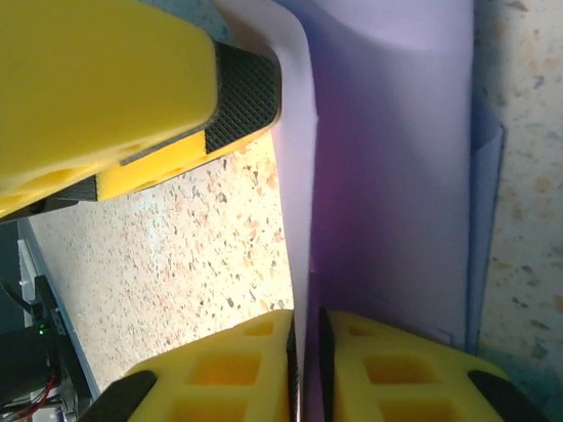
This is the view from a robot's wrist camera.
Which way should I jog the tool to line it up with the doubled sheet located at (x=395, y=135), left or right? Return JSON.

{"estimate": "right"}

